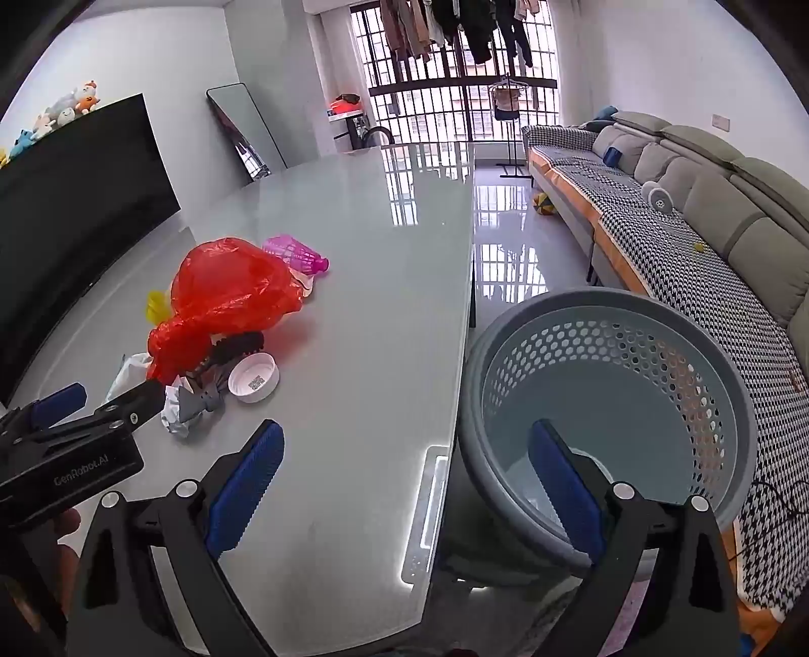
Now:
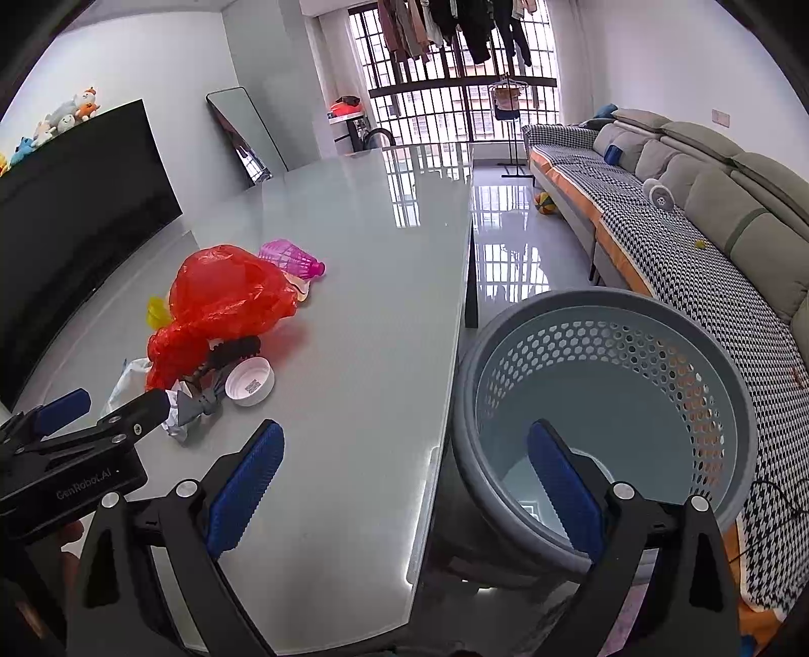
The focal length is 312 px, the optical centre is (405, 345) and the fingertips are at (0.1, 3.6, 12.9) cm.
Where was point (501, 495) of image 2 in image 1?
[508, 489]
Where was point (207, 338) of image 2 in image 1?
[210, 333]
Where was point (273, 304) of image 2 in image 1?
[278, 299]
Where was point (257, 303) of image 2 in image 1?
[262, 298]
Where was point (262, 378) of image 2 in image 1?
[266, 374]
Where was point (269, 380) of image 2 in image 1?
[273, 376]
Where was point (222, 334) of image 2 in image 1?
[225, 328]
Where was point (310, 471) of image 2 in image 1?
[311, 470]
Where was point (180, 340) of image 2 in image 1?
[182, 334]
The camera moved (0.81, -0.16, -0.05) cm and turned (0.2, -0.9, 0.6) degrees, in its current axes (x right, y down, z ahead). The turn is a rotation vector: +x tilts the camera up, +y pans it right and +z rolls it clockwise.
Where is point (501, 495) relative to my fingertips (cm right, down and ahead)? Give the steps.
Same point in image 1: (508, 489)
Lens distortion: too large to triangulate
Depth by eye ≈ 14.9 cm
Right of the camera ≈ 5.2 cm
Down from the camera ≈ 8.1 cm
From the fingertips = (right, down, depth) - fingertips = (5.2, 8.1, 14.9) - (0.1, 3.6, 12.9) = (5.1, 4.5, 2.0) cm
Would the fingertips close on that exact spot? no
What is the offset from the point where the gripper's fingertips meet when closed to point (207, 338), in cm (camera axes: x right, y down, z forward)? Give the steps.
Same point in image 1: (210, 333)
Lens distortion: too large to triangulate
Depth by eye ≈ 20.2 cm
Right of the camera ≈ -15.0 cm
Down from the camera ≈ -0.5 cm
From the fingertips = (right, down, depth) - fingertips = (-15.0, -0.5, 20.2) - (0.1, 3.6, 12.9) = (-15.1, -4.1, 7.3) cm
Would the fingertips close on that exact spot? no
